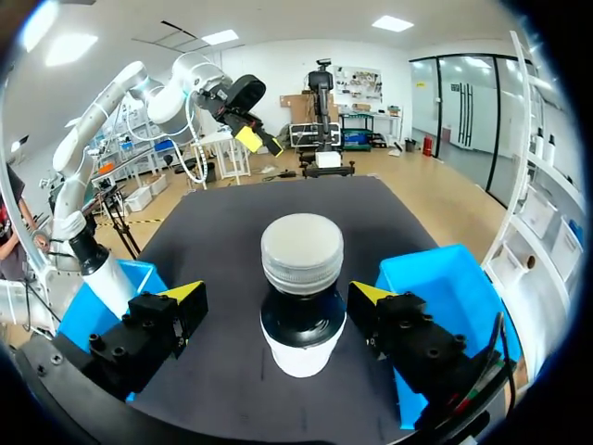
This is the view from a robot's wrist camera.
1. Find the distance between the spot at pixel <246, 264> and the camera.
349 mm
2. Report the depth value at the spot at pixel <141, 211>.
2291 mm
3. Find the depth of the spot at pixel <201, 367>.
182 mm
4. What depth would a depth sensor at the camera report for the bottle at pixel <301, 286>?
83 mm
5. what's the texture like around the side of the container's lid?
it has ridges running around its side.
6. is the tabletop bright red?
no, the tabletop is dark grey.
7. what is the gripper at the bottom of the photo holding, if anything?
nothing yet, its jaws are open
